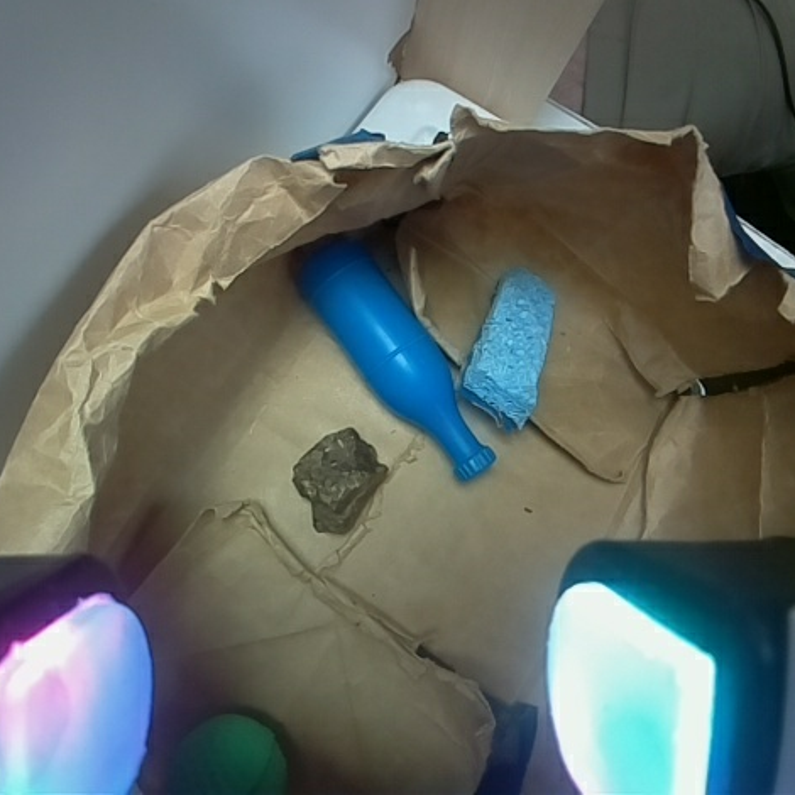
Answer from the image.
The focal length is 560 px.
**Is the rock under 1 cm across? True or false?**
False.

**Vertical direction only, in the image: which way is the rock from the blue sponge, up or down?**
Down.

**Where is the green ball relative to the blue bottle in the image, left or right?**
Left.

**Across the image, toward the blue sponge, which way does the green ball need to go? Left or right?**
Right.

